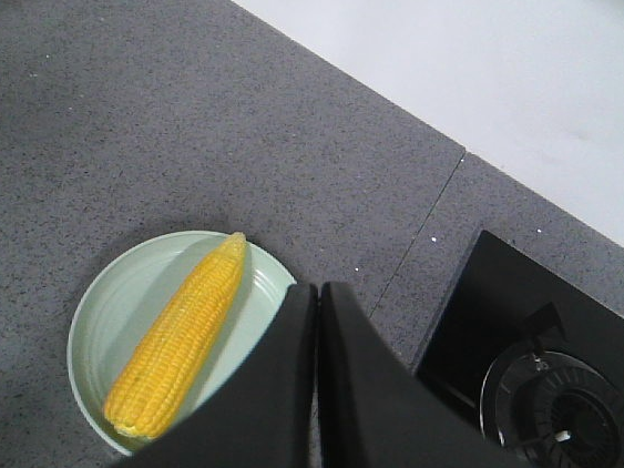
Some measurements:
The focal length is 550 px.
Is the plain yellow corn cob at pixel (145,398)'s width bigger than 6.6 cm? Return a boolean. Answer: false
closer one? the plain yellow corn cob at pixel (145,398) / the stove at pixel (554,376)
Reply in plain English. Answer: Between the plain yellow corn cob at pixel (145,398) and the stove at pixel (554,376), the one that comes first in depth is the plain yellow corn cob.
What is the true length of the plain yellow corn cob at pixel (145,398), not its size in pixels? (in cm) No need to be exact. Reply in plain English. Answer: Physically, the plain yellow corn cob at pixel (145,398) is about 18 cm in length.
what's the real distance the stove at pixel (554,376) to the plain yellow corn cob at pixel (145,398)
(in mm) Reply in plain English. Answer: A straight line from the stove at pixel (554,376) to the plain yellow corn cob at pixel (145,398) would be 354 mm long.
